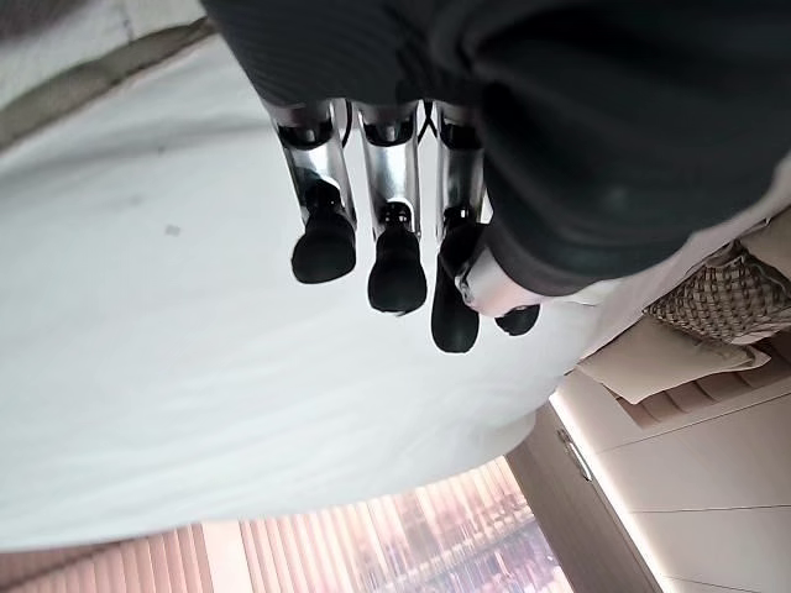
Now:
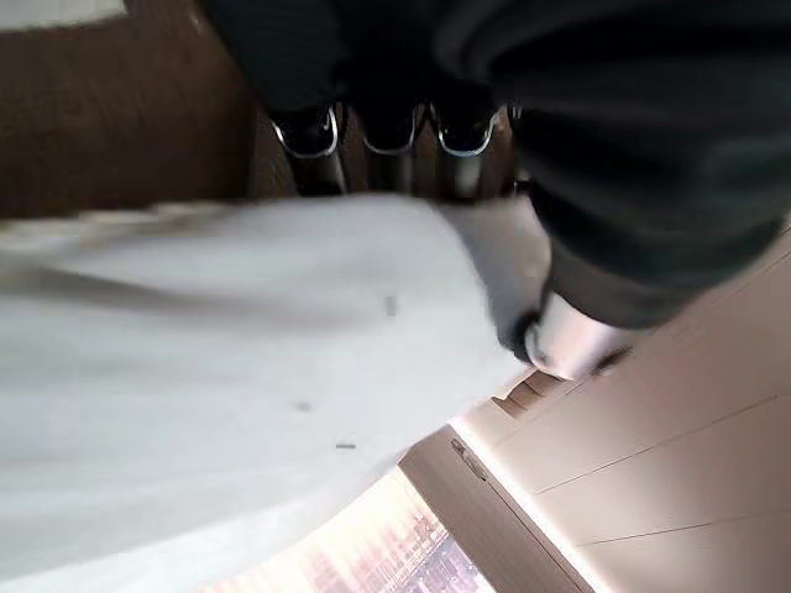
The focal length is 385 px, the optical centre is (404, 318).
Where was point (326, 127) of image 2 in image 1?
on the gripper
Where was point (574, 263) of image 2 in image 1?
on the gripper
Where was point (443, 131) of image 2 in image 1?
on the gripper
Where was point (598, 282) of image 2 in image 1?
on the gripper
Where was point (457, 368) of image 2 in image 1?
out of view
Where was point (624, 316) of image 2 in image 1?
on the gripper
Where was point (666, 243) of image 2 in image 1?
on the gripper
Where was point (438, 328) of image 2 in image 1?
out of view
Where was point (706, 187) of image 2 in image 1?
on the gripper
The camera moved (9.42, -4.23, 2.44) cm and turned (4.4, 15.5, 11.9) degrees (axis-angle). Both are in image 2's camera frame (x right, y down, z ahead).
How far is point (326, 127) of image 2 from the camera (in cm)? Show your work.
Match in image 1: it moves with the camera, so can't triangulate
Depth by eye: about 11.3 cm
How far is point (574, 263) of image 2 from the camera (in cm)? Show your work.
Match in image 1: it moves with the camera, so can't triangulate
Depth by eye: about 8.9 cm
